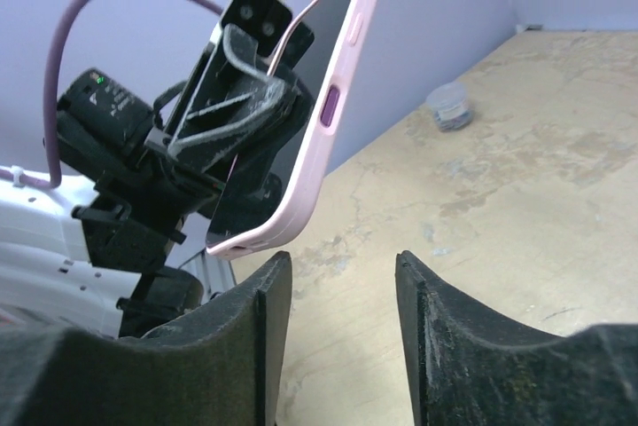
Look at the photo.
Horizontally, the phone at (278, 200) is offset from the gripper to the left.
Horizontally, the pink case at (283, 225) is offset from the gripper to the left.
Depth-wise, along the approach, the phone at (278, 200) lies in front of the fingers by 0.3 inches.
